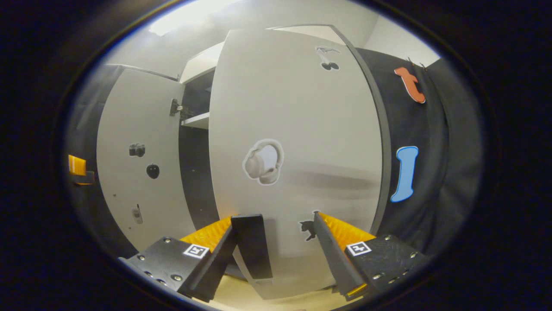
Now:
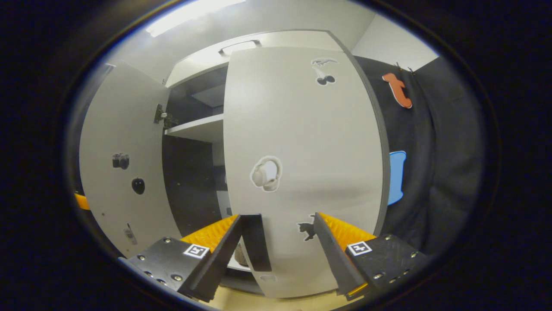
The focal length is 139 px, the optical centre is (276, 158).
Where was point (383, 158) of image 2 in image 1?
[383, 150]
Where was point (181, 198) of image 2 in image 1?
[195, 184]
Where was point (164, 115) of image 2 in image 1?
[179, 108]
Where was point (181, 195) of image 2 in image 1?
[195, 181]
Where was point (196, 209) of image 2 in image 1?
[208, 194]
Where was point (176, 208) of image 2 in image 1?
[189, 193]
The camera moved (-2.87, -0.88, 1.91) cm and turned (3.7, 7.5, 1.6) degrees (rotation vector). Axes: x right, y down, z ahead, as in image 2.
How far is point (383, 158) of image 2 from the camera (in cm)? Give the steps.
Match in image 1: (383, 150)
Lens distortion: too large to triangulate
Depth by eye ≈ 19.0 cm
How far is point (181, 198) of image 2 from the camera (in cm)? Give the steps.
Match in image 1: (195, 184)
Lens distortion: too large to triangulate
Depth by eye ≈ 34.5 cm
